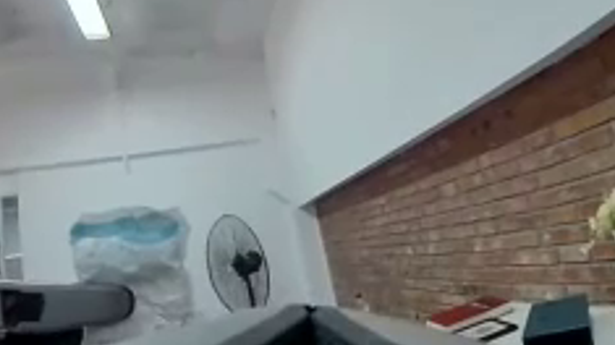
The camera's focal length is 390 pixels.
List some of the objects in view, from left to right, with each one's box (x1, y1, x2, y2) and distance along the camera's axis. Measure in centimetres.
- clear plastic bag: [71, 206, 194, 345], 27.6 cm
- black electric fan: [207, 214, 270, 311], 283.1 cm

